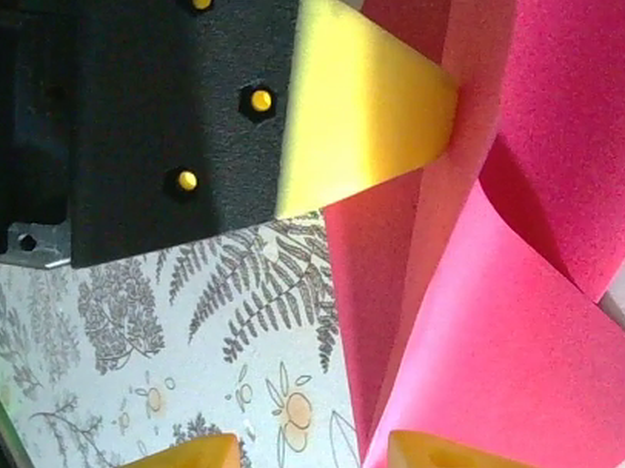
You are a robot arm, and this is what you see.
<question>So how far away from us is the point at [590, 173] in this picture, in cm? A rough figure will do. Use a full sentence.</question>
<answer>Looking through the camera, the point at [590, 173] is about 12 cm away.</answer>
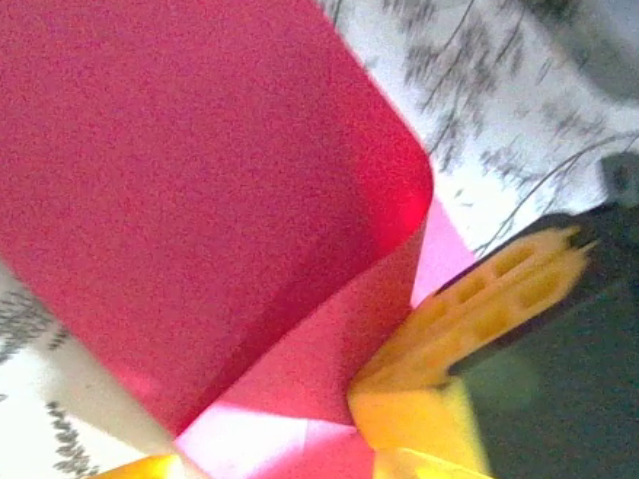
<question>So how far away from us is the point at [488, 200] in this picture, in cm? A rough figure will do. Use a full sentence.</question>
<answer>Looking through the camera, the point at [488, 200] is about 17 cm away.</answer>
